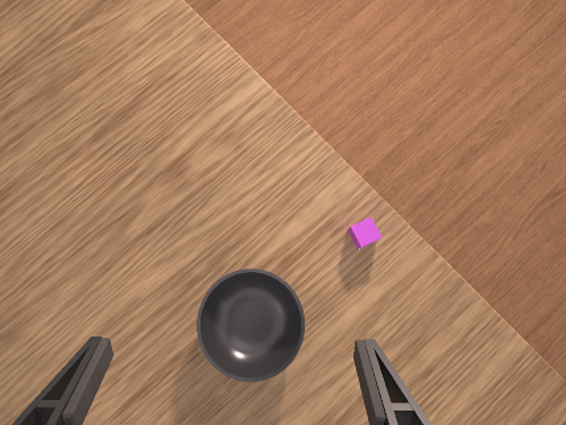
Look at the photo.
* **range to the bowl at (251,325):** 36.7 centimeters.
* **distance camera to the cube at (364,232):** 36.7 centimeters.
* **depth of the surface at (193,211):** 39.4 centimeters.
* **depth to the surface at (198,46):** 43.4 centimeters.
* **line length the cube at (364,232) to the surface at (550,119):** 123.8 centimeters.
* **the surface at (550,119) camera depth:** 128.0 centimeters.
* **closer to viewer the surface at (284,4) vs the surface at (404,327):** The surface at (404,327).
